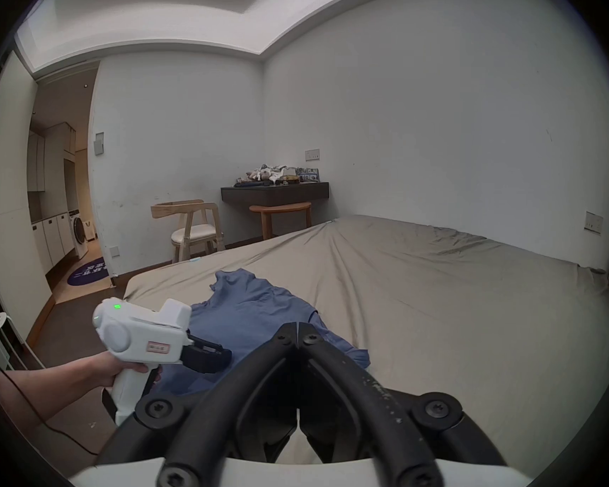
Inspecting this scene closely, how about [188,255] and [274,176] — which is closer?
[188,255]

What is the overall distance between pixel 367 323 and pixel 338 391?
1.308ft

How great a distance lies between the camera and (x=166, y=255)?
5.567 ft

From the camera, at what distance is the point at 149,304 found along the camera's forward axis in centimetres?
45.8

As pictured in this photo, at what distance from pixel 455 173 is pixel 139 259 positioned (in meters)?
2.620

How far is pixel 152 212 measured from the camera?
1149mm

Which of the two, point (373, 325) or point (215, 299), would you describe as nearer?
point (373, 325)

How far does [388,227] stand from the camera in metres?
1.130

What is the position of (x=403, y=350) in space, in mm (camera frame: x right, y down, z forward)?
(191, 207, 323)

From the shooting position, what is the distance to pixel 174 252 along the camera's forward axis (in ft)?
4.558

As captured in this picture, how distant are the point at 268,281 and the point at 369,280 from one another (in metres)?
0.308

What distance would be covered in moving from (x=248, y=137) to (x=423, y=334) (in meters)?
2.326

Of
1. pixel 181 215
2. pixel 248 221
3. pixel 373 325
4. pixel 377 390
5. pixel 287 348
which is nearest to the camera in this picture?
pixel 377 390

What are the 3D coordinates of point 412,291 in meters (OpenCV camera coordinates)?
(0.304, 0.138, 0.504)

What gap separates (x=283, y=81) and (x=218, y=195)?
4.662 ft

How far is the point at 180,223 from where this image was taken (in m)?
1.681

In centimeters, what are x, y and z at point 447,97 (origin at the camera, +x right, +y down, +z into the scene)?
(84.9, -85.1, 76.7)

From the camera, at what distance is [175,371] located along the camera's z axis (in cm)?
27.1

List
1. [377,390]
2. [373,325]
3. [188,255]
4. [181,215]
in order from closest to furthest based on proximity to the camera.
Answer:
[377,390] < [373,325] < [188,255] < [181,215]

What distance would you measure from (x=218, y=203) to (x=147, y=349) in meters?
1.994

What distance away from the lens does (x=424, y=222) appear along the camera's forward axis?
114.1 cm

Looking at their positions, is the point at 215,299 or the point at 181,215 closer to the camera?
the point at 215,299

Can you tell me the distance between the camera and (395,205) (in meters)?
1.261
